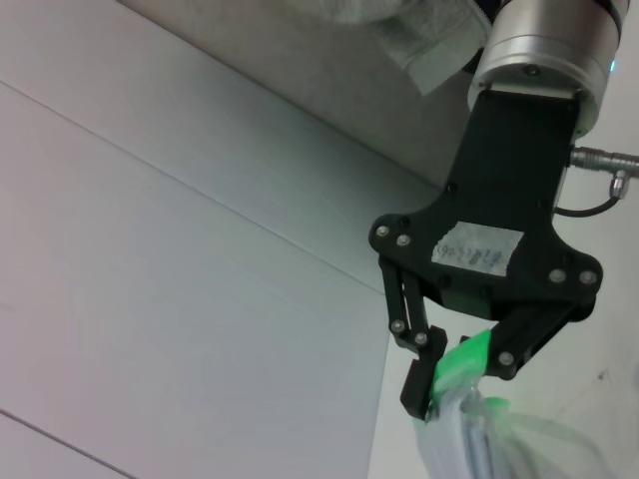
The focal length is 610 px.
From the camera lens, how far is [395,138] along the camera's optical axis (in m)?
1.07

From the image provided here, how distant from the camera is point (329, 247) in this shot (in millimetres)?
868

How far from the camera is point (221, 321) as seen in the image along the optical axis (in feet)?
2.26

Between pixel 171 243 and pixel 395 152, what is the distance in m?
0.51

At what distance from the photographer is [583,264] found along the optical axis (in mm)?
213

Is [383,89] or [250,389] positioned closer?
[250,389]

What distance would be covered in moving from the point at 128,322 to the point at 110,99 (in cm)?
35.1

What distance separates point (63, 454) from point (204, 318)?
0.21 m

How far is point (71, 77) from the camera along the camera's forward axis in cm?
81.7

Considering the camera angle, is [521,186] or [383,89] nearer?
[521,186]

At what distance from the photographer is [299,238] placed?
848 millimetres

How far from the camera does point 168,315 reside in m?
0.66

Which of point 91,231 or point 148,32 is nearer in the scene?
point 91,231

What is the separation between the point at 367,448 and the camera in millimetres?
678

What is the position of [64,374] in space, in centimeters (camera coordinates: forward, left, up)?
(56.4, 22.8, -12.2)

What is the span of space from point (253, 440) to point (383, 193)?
0.53 metres

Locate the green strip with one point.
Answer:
(466,354)

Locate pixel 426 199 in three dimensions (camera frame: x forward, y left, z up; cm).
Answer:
(108.9, -20.4, 7.7)
